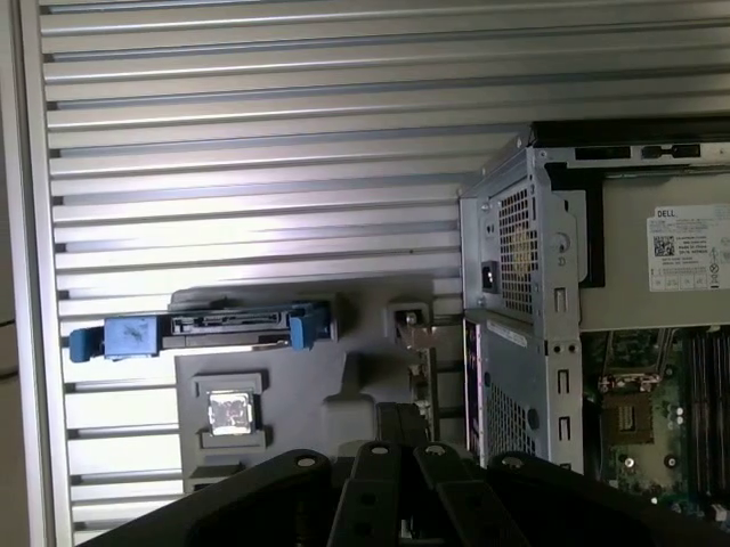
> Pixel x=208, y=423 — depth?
Approximately 36.9 centimeters.
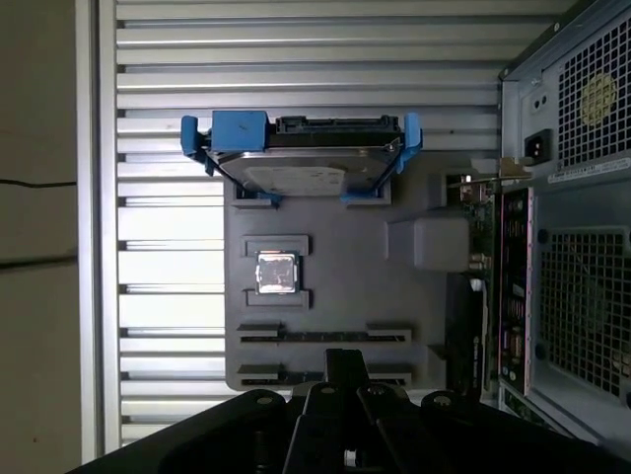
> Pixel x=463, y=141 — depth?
Approximately 34.5 centimeters.
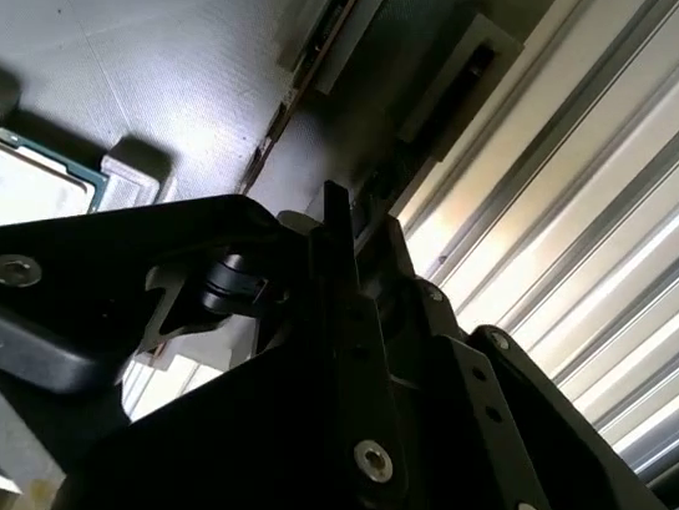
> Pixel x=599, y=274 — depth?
Approximately 19.1 centimeters.
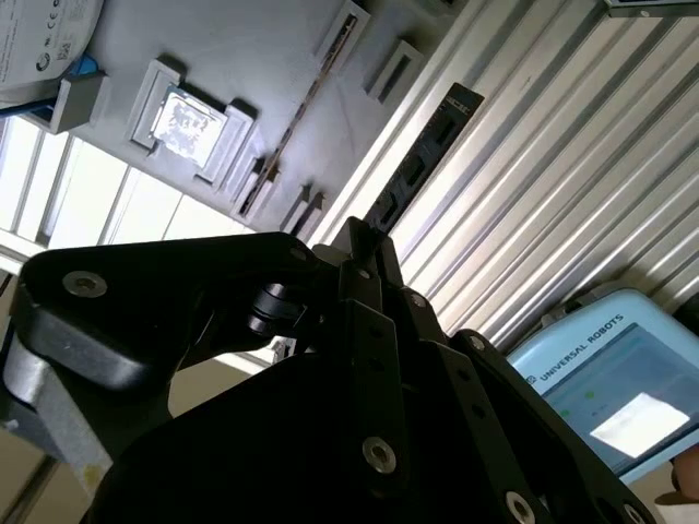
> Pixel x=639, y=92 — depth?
Approximately 27.8 centimeters.
